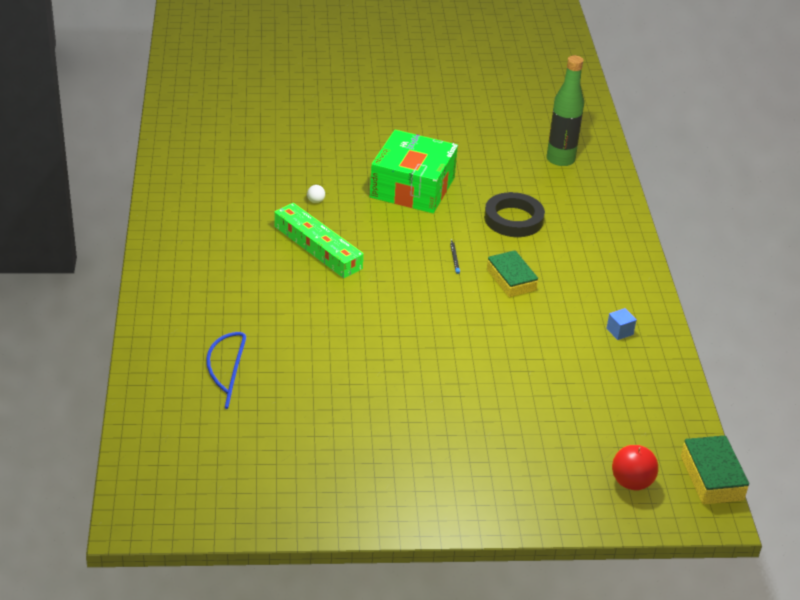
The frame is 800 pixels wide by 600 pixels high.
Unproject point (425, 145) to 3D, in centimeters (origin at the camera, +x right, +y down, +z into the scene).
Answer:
(5.0, -30.3, 288.9)

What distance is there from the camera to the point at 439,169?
2.827 meters

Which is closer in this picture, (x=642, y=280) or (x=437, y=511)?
(x=437, y=511)

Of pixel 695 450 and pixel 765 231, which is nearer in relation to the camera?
pixel 695 450

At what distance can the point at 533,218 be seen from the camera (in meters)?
2.816

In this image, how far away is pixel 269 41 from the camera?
332.8 cm

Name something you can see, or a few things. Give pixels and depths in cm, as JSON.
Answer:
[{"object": "sponge", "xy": [714, 469], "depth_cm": 230.0}]

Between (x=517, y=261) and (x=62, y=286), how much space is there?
1.481 m

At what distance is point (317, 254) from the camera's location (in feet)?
8.900

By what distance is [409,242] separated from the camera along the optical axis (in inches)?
109.25

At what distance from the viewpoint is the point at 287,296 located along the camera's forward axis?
263.1 centimetres

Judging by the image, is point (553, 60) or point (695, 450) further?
point (553, 60)

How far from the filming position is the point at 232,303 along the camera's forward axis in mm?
2608

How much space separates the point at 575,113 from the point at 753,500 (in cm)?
99.3

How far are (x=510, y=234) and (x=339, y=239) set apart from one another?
1.100 ft

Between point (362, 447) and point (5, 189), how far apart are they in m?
1.609

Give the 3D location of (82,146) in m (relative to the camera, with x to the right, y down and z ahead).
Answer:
(-0.908, -0.439, 4.213)

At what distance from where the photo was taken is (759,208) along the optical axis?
163.80 inches
